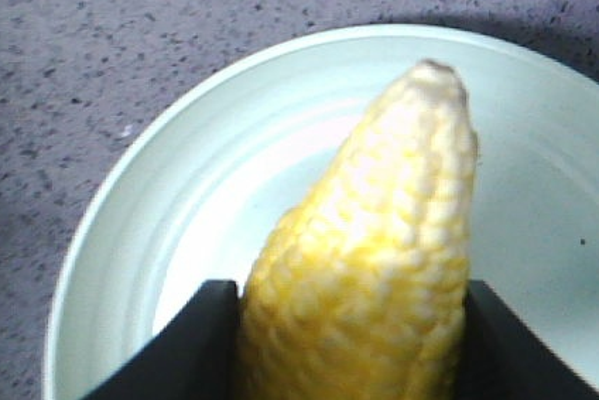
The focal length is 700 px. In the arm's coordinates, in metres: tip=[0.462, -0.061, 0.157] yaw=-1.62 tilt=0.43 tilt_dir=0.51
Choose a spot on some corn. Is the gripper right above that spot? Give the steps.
Corn: at (352, 306)
Spot straight below the gripper: (355, 330)
Gap right in the picture ~ 0.005 m
Gap up in the picture ~ 0.009 m
Picture right, in the arm's axes = (cos(yaw), sin(yaw)) = (cos(-1.62), sin(-1.62)) = (-0.049, -0.999)
Picture up, in the arm's axes = (-sin(yaw), cos(yaw)) = (0.999, -0.049)
Move = gap right * picture right + gap up * picture up = 0.005 * (-0.049, -0.999) + 0.009 * (0.999, -0.049) = (0.009, -0.005) m
New position = tip + move = (0.462, -0.061) + (0.009, -0.005) = (0.471, -0.066) m
Length of the move = sqrt(0.009**2 + (-0.005)**2) = 0.010 m
Lined up (within 0.02 m)? 0.010 < 0.02, so yes
